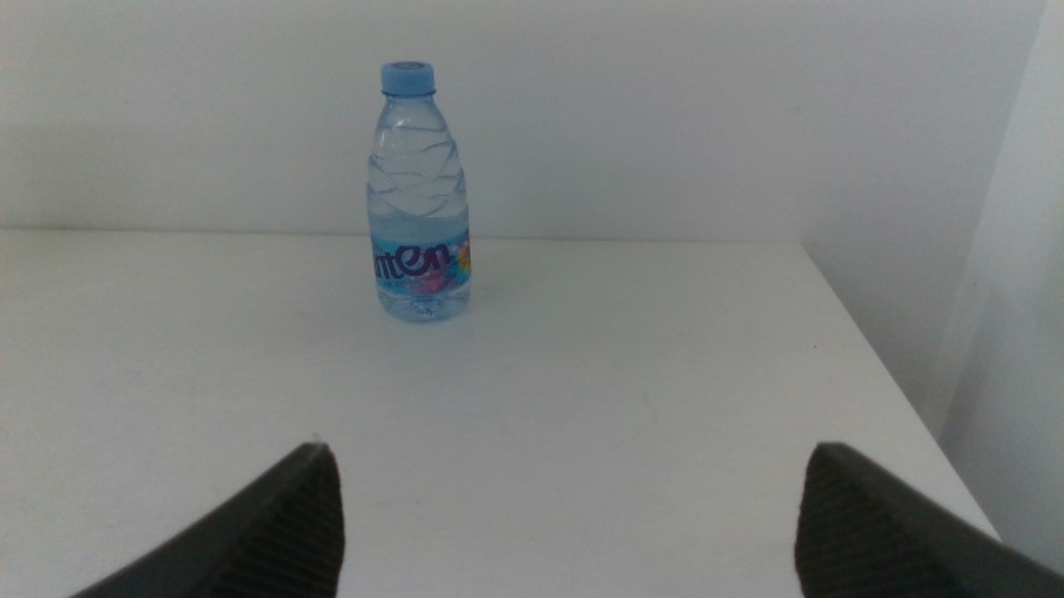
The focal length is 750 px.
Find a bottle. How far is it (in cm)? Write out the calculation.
Pixel: (416, 188)
Edges: (400, 62), (430, 319)
Apparent span = √((430 − 400)² + (319 − 62)²) = 259 px
Actual span ≈ 16.9 cm
Depth = focal length × actual span / apparent span = 750 × 16.9 / 259 = 48.9 cm
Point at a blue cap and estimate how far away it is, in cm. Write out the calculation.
Pixel: (408, 80)
Edges: (383, 78), (433, 78)
Apparent span = 433 − 383 = 50 px
Actual span ≈ 3.0 cm
Depth = focal length × actual span / apparent span = 750 × 3.0 / 50 = 45.0 cm
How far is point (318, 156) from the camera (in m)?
0.626
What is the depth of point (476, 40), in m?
0.576
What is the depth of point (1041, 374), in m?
0.561
